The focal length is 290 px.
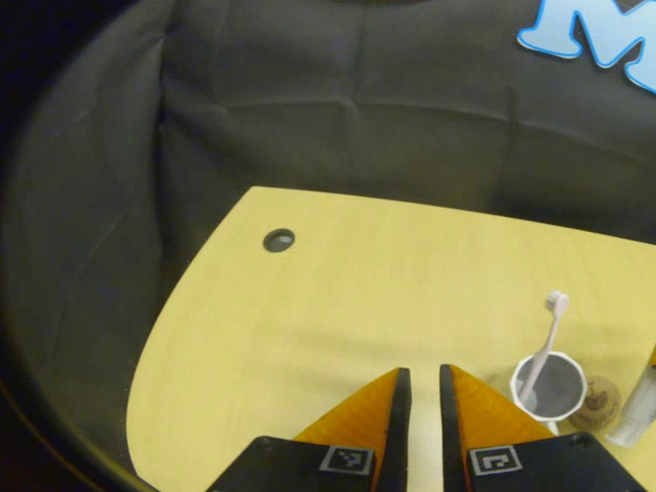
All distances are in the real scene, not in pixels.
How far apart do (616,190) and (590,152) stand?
0.123m

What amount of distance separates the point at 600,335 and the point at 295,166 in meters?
0.710

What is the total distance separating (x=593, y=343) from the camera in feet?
0.759

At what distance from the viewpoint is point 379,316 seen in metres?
0.338

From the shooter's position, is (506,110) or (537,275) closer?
(537,275)

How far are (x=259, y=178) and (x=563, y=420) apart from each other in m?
0.824

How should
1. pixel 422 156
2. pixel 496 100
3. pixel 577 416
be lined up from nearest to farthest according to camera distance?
pixel 577 416, pixel 496 100, pixel 422 156

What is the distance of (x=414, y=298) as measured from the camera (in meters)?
0.348

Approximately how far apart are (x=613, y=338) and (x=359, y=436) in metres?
0.408

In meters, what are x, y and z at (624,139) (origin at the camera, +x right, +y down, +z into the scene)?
(0.533, -0.246, 0.274)

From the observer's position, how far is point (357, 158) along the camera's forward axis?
1.902ft

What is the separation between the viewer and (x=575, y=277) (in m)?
0.312

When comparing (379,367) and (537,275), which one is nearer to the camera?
(379,367)

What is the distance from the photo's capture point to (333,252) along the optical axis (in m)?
0.428

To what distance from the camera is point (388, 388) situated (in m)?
0.119

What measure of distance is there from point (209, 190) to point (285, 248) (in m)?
0.530

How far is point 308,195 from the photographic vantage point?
21.40 inches

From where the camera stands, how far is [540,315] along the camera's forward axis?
0.945ft

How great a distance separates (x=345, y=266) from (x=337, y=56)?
44.3cm

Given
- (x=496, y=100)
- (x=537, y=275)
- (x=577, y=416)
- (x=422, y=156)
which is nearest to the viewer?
(x=577, y=416)

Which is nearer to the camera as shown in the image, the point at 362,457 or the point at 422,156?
the point at 362,457

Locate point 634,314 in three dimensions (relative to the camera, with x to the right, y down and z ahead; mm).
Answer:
(455, 130, 229)

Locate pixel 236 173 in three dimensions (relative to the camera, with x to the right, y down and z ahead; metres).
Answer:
(-0.265, -0.217, 0.740)
